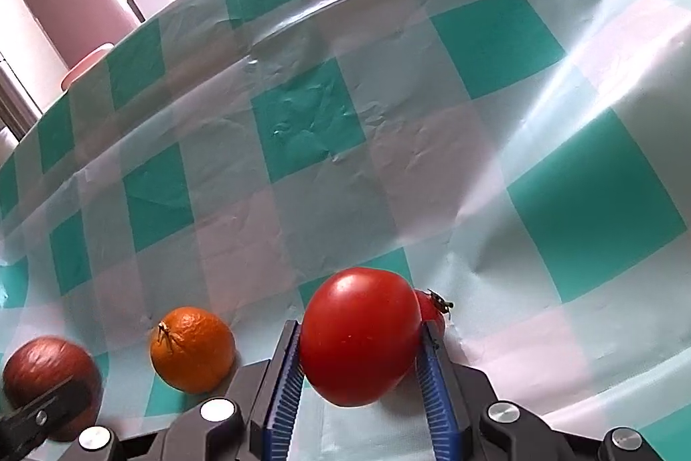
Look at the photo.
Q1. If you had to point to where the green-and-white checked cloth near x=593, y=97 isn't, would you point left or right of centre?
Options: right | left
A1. left

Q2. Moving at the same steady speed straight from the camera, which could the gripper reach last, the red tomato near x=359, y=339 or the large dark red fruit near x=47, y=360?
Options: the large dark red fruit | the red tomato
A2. the large dark red fruit

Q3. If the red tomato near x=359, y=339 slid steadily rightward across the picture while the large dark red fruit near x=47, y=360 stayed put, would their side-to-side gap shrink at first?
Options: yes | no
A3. no

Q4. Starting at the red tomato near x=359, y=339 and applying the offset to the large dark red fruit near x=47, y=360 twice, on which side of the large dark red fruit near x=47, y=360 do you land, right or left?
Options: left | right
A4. left

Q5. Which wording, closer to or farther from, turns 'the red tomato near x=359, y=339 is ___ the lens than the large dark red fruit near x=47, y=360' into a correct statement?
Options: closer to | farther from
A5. closer to

